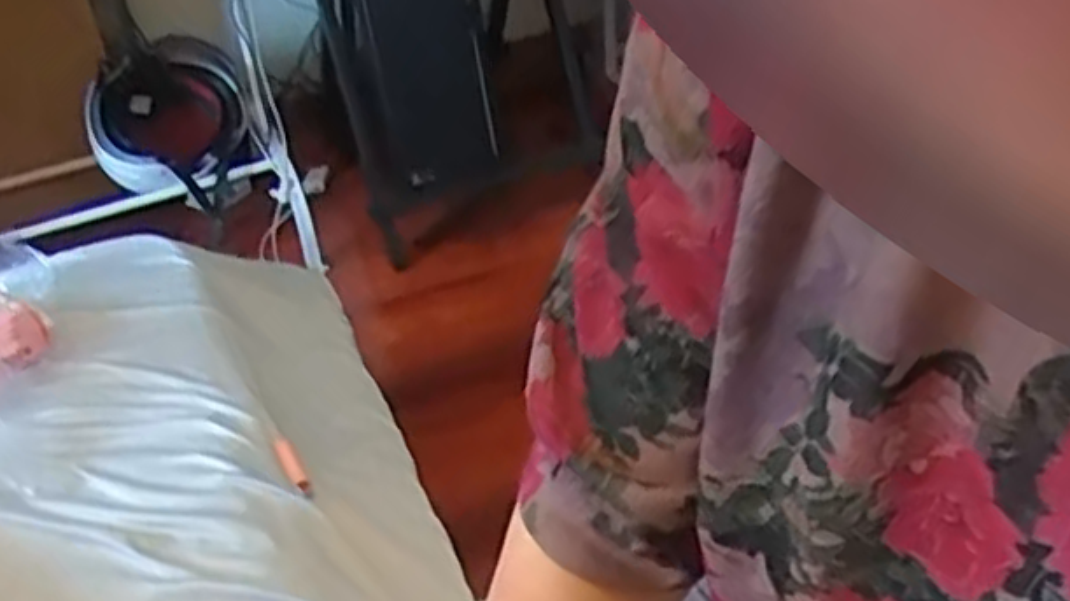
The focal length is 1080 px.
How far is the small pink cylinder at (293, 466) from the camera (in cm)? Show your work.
Endpoints: (276, 436), (310, 498)
True span: about 5.5 cm
Span in the image = sqrt((310 - 276)^2 + (498 - 436)^2) = 71 px
Distance from the camera = focal length * true span / span in the image = 1080 * 5.5 / 71 = 83.7 cm
